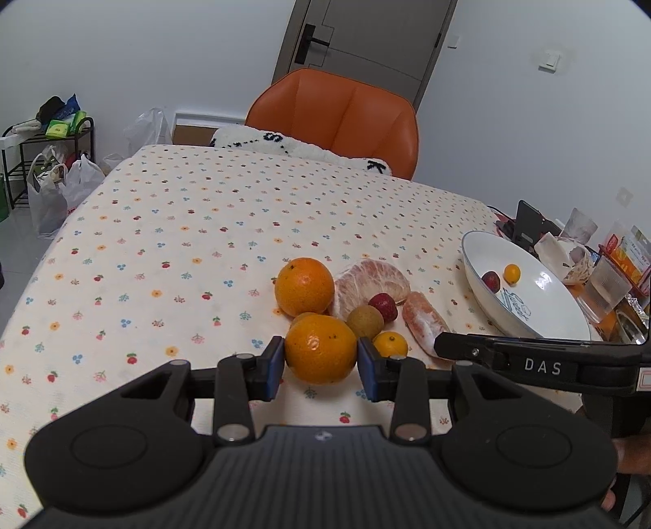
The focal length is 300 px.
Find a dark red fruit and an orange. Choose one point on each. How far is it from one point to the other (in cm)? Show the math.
Dark red fruit: pixel (383, 302), depth ≈ 22.4 cm
Orange: pixel (304, 283), depth ≈ 20.0 cm
Offset across the image ≈ 5.9 cm
Depth offset = 22.4 − 20.0 = 2.4 cm
Total distance = √(offset across the image² + depth offset²) = √(5.9² + 2.4²) = 6.4 cm
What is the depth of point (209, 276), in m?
0.22
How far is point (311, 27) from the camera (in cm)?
121.2
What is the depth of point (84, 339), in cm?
14.4
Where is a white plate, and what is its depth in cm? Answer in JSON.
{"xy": [539, 307], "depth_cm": 32.2}
